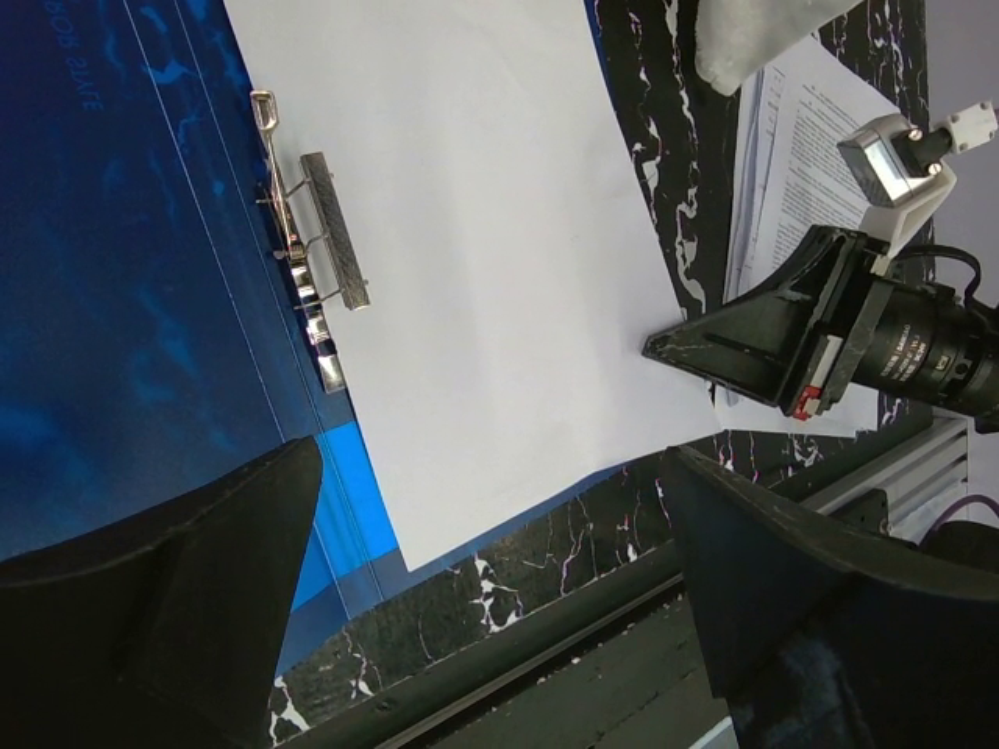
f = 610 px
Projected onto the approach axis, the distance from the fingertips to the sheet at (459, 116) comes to 23.2 centimetres.
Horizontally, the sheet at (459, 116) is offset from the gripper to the left.
